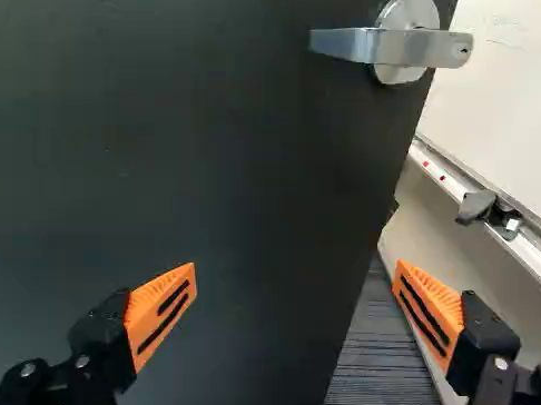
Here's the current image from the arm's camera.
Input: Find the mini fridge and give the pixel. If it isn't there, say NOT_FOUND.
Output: NOT_FOUND
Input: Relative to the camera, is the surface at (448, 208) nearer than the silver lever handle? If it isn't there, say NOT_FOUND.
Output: No.
